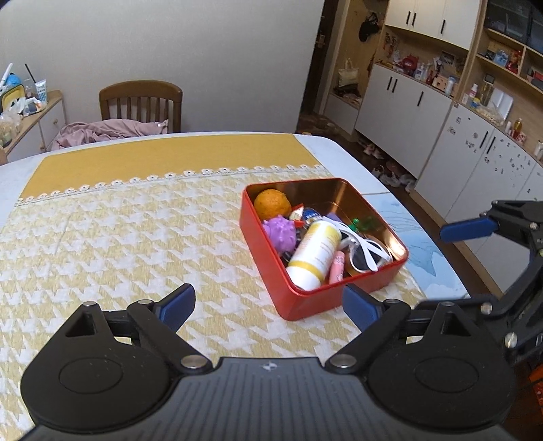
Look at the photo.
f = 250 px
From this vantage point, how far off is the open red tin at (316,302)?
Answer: ~26.5 centimeters.
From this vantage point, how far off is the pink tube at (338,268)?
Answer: ~30.7 centimeters.
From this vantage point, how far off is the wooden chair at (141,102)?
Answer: ~97.9 centimeters.
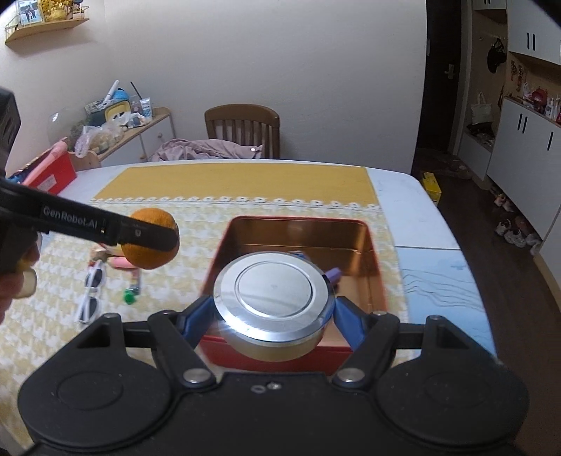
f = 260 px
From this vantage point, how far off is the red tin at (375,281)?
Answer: ~28.0 centimeters.
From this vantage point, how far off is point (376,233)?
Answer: ~40.6 centimeters.
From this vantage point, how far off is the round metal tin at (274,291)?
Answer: ~13.0 centimeters.
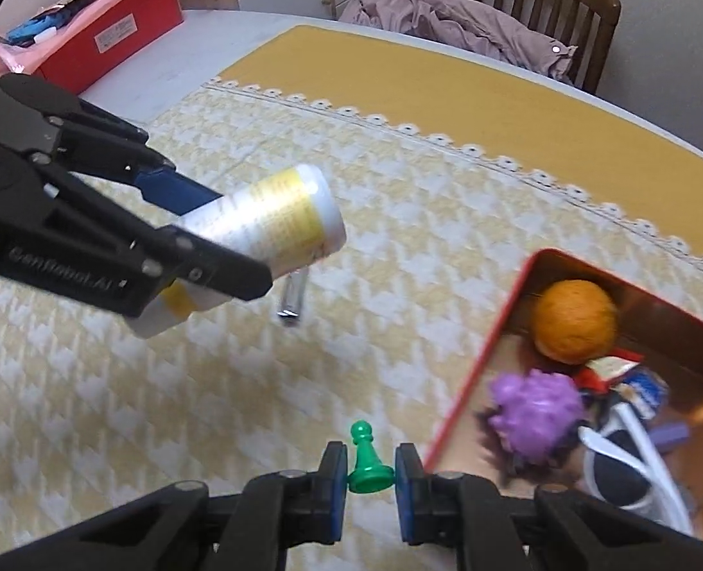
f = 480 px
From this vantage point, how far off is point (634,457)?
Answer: ~20.7 centimeters.
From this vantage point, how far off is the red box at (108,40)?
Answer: ~62.9 centimeters.
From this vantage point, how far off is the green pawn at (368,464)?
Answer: ~13.2 centimeters.
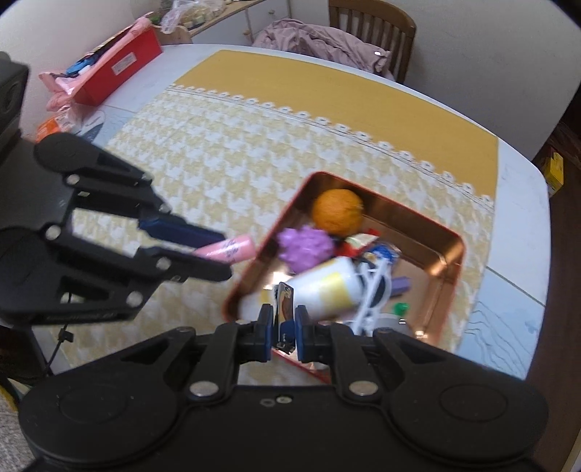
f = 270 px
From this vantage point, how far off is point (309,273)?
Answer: ~23.8 centimeters.
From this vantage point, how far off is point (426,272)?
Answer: ~28.1 centimeters.
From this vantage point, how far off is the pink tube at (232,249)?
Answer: ~16.9 centimeters.
